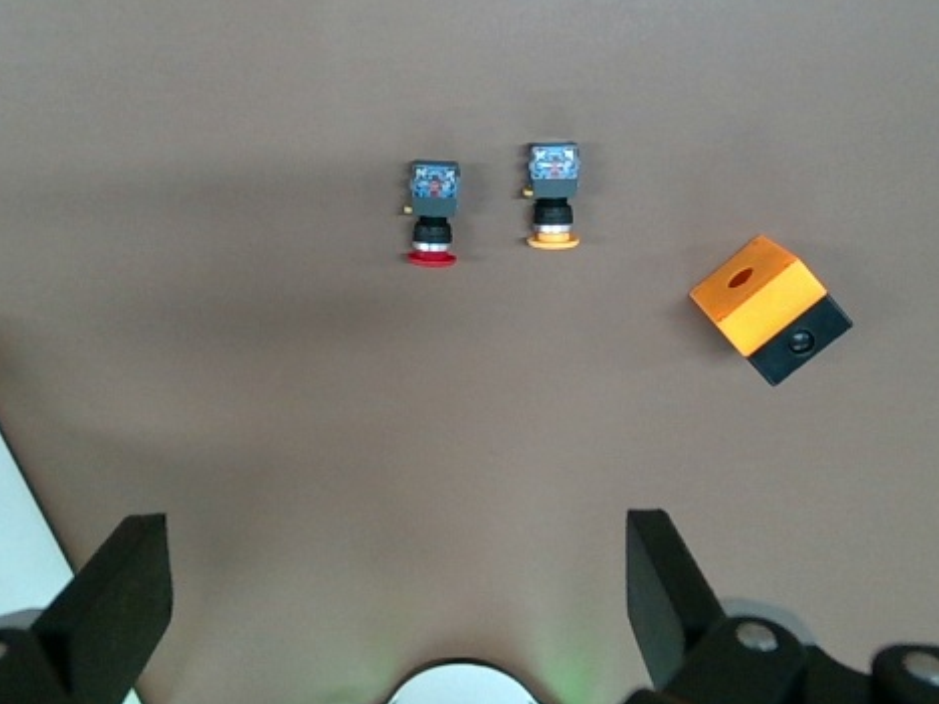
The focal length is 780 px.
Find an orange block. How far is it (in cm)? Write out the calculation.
Pixel: (763, 288)
Edge pixels: (719, 324), (798, 260)
Size in pixels = √((798 - 719)² + (324 - 260)²) = 102 px
True size ≈ 6.9 cm
Depth = focal length × true size / size in pixels = 780 × 6.9 / 102 = 52.8 cm
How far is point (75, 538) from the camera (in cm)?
67.7
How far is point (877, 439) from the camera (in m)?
0.636
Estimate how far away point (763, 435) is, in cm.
63.9
